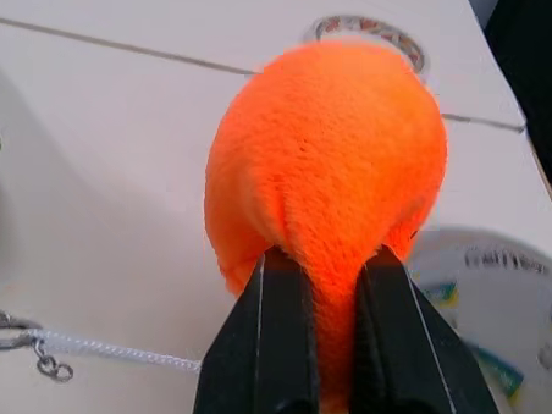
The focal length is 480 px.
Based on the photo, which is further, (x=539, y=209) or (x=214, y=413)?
(x=539, y=209)

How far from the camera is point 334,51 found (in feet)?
0.305

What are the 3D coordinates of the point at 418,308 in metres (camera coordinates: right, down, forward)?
(0.021, 0.015, 0.070)

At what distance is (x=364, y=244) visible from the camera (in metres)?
0.078

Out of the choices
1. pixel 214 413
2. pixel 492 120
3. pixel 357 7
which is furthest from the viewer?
pixel 357 7

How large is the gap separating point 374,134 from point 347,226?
0.057ft

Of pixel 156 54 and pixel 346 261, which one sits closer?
pixel 346 261

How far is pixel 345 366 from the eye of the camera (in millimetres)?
75

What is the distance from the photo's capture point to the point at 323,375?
2.94 inches

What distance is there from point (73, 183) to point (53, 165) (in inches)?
0.67

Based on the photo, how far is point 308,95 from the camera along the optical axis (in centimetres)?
8.6

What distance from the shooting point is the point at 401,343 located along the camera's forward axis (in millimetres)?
65

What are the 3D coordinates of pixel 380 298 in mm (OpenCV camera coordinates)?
(15, 13, 70)

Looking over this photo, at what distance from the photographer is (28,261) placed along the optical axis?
190mm

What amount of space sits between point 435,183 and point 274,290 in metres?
0.044

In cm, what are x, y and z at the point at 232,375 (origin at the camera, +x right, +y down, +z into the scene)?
(-0.6, 2.2, 6.2)

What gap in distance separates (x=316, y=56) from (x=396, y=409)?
0.064 meters

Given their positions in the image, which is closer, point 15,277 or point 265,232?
point 265,232

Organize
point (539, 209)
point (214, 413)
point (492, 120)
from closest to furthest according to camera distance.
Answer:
point (214, 413)
point (539, 209)
point (492, 120)

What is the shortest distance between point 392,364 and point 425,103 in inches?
2.07

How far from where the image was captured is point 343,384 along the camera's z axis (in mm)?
75

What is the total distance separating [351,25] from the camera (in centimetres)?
40.4

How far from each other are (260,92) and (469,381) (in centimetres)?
6.1
